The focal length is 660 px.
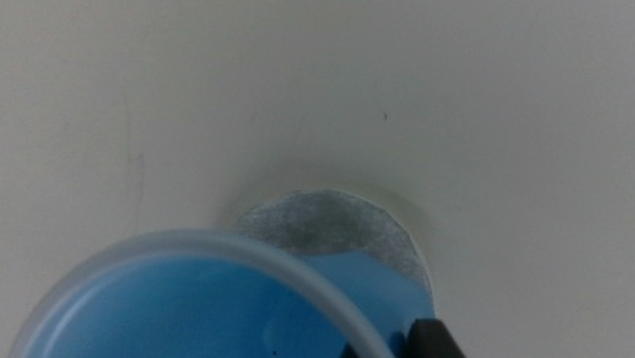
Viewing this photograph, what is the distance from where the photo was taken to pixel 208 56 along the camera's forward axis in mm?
257

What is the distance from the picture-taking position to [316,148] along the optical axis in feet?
0.804

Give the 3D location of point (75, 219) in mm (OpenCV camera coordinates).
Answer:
(-98, 17, 276)

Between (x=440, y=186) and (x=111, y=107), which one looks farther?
(x=111, y=107)

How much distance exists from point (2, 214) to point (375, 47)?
0.171 metres

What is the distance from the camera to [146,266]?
0.802 feet

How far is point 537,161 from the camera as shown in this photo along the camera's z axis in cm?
22.3

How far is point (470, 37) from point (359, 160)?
0.191 feet

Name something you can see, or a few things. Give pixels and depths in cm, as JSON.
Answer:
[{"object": "cup", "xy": [210, 354], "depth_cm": 17.5}]

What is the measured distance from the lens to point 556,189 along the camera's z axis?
222mm

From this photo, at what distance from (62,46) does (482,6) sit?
0.166 m

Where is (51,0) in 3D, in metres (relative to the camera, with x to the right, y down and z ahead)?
(-0.106, -0.071, 0.275)

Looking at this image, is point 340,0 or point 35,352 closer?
point 340,0

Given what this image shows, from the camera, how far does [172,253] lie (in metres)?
0.256

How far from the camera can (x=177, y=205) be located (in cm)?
26.3

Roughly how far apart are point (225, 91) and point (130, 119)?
0.136 ft

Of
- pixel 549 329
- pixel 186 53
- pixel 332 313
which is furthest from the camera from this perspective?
pixel 186 53

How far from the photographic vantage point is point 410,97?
0.234 meters
